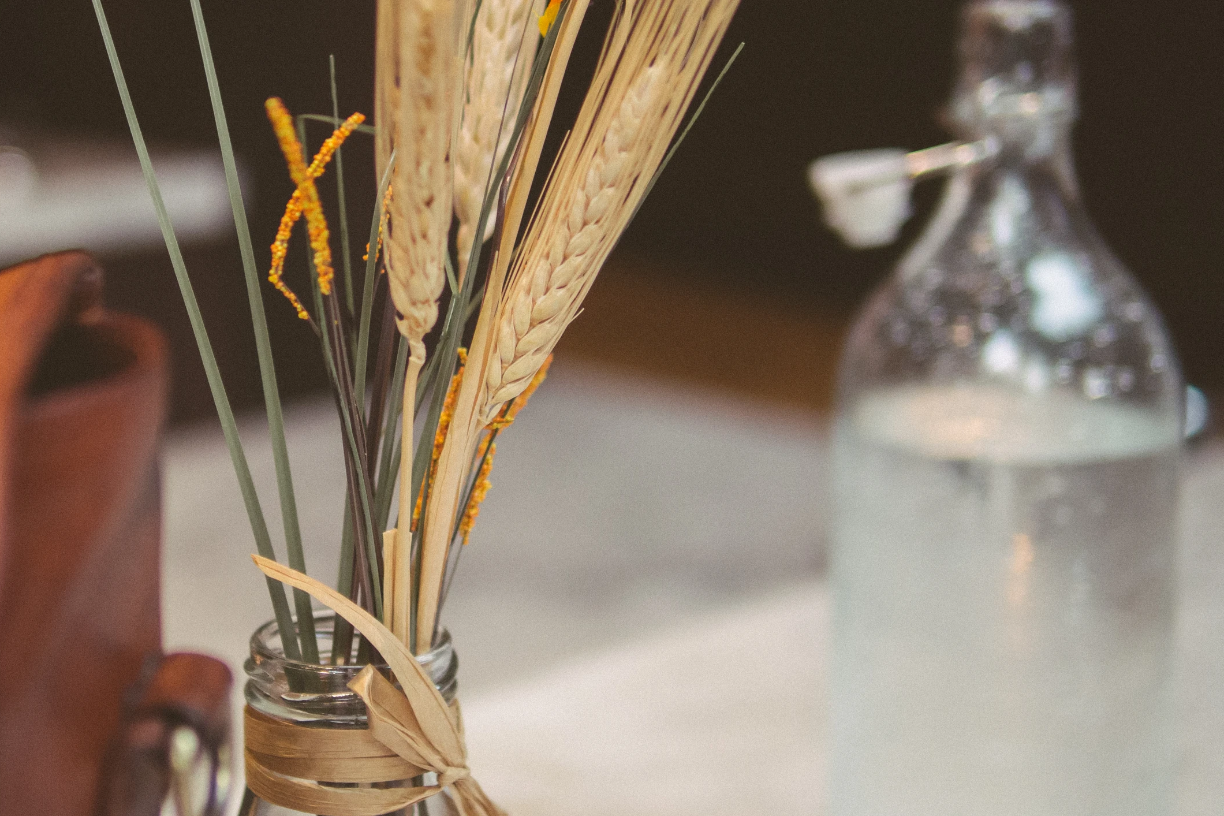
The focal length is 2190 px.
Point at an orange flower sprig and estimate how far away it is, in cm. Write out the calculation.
Location: (303, 201)
Opposite edges: (281, 101), (303, 317)
Size in the image = sqrt((303 - 281)^2 + (317 - 101)^2) = 217 px
Physical size: about 3.9 cm
Depth = focal length * physical size / size in the image = 2190 * 3.9 / 217 = 39.4 cm
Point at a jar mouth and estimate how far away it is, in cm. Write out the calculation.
Location: (326, 678)
Opposite edges: (247, 681), (456, 668)
Size in the image = sqrt((456 - 247)^2 + (681 - 668)^2) = 209 px
Physical size: about 4.1 cm
Depth = focal length * physical size / size in the image = 2190 * 4.1 / 209 = 43.0 cm
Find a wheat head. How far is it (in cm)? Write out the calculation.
Location: (569, 251)
Opposite edges: (490, 409), (661, 64)
Size in the image = sqrt((661 - 490)^2 + (409 - 64)^2) = 385 px
Physical size: about 6.9 cm
Depth = focal length * physical size / size in the image = 2190 * 6.9 / 385 = 39.2 cm
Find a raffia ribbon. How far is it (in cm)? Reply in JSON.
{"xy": [377, 748], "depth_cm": 42.3}
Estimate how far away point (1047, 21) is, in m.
0.608
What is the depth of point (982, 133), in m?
0.638
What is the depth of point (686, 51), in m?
0.386
